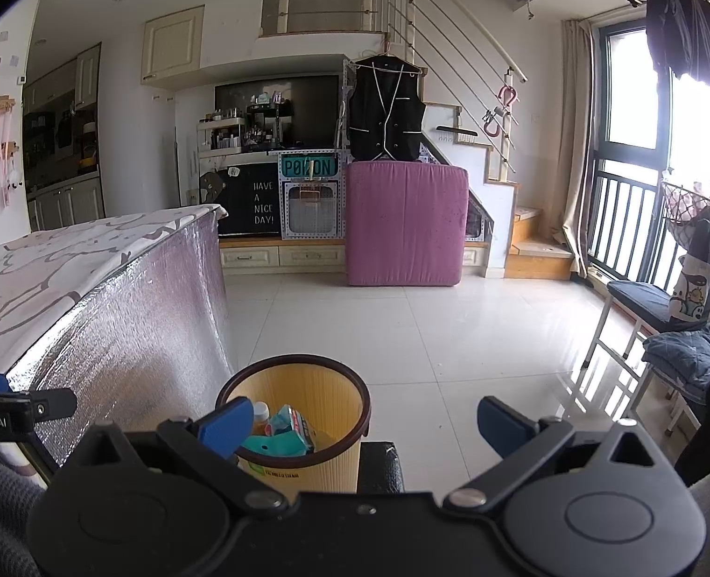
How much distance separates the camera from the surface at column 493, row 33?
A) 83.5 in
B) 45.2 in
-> A
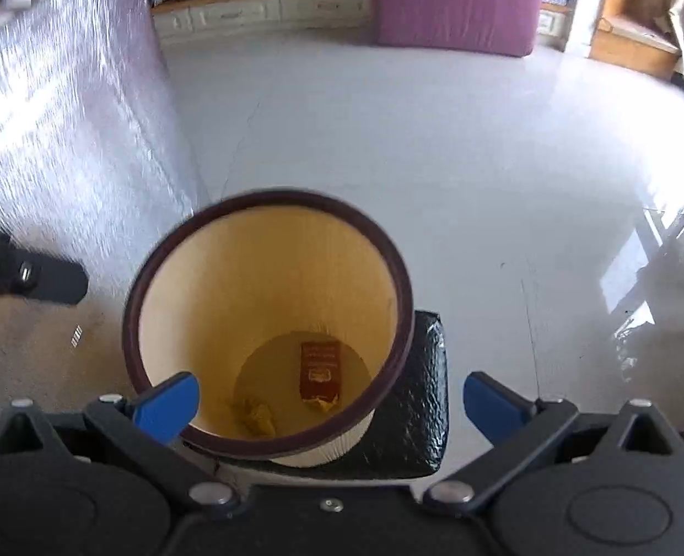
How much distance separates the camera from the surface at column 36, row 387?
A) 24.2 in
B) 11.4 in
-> B
